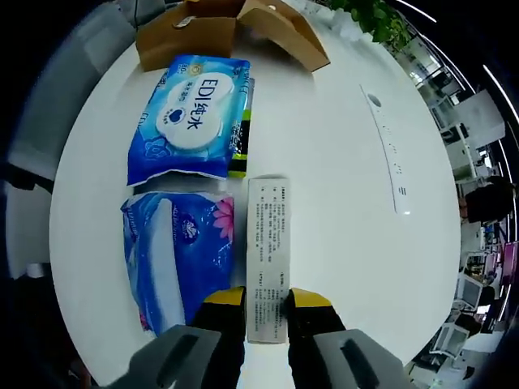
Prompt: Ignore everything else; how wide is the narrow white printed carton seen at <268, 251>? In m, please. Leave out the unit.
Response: 0.027

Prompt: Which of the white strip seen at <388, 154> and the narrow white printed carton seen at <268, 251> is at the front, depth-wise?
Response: narrow white printed carton

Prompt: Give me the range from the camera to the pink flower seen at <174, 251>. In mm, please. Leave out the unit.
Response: 95

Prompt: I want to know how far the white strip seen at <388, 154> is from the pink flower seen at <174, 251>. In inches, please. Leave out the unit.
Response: 13.5

